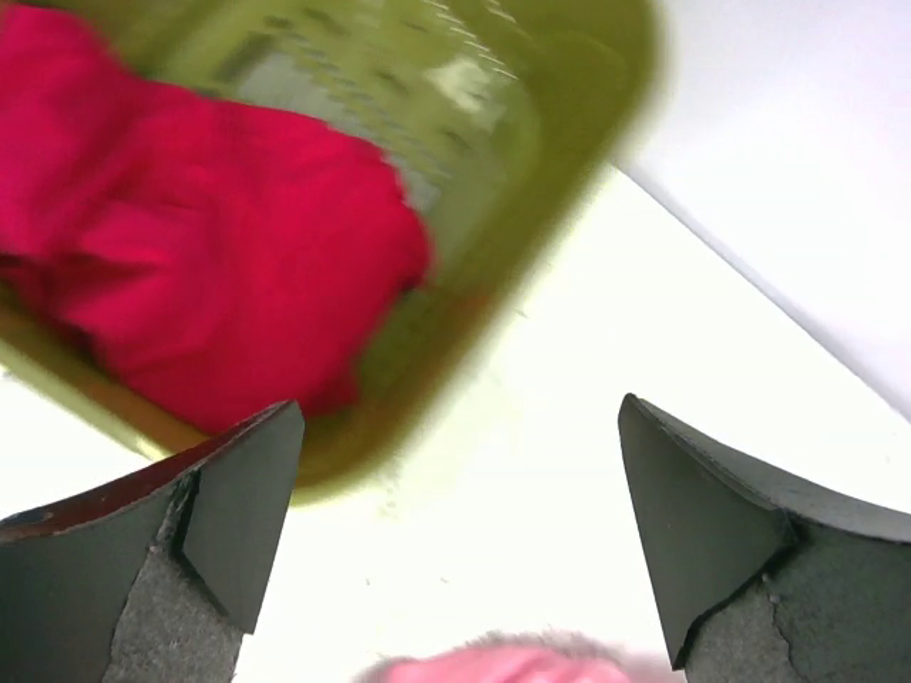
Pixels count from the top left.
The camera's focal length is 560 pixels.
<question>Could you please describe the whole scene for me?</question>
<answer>A crumpled red cloth lies inside an olive-green container on a bright white surface. Two dark grey gripper fingers reach in from the lower left and lower right, and part of something pink shows at the bottom edge. The picture is somewhat blurry, with a pale grey area in the upper right.</answer>
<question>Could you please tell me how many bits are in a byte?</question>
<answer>Eight bits</answer>
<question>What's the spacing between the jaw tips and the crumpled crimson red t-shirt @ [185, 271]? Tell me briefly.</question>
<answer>Close to 23.3 cm.</answer>
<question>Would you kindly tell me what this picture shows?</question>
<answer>It shows a gripper's view of a white surface with an olive-green container holding a crumpled red cloth, and a bit of something pink at the bottom edge.</answer>
